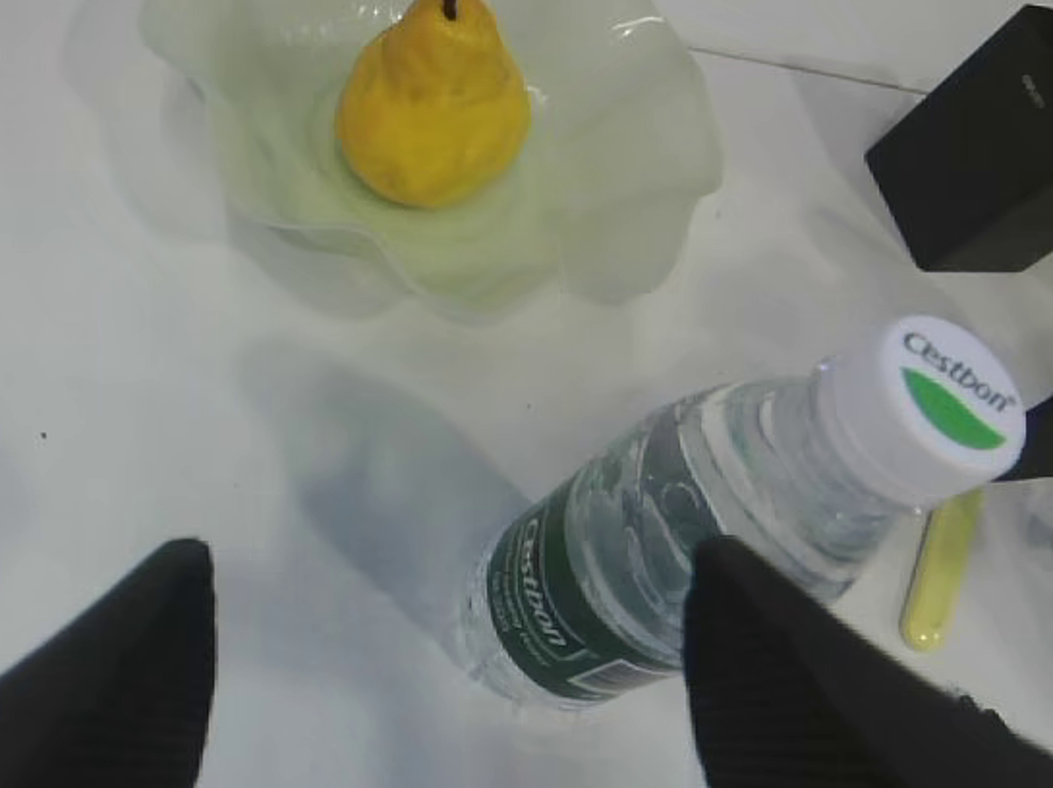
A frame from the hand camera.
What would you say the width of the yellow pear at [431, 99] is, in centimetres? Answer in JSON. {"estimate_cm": 7.0}
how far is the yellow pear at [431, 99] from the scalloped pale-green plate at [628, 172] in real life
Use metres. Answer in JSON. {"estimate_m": 0.109}
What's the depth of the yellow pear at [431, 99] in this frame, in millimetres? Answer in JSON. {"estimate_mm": 329}
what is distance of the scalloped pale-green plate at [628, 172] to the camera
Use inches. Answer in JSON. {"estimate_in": 15.7}
